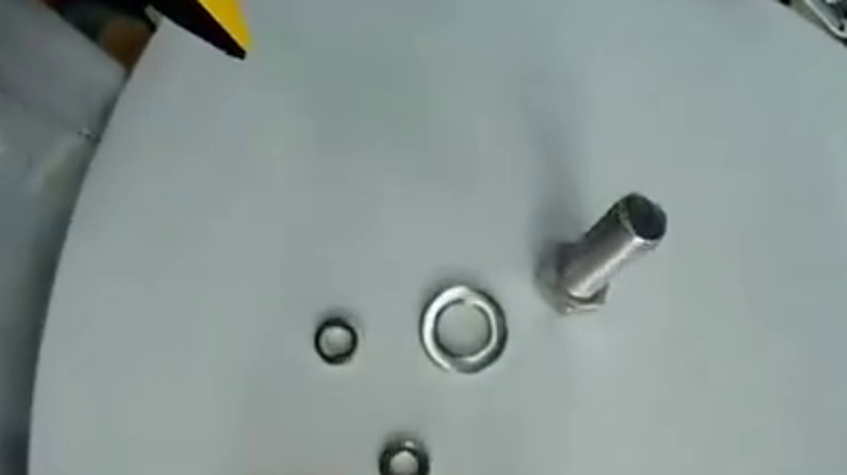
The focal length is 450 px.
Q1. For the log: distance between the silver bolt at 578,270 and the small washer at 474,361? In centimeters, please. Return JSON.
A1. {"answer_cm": 5.3}

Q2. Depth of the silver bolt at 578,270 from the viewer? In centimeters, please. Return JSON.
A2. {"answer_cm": 15.7}

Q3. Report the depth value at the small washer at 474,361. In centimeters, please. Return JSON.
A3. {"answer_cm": 17.3}

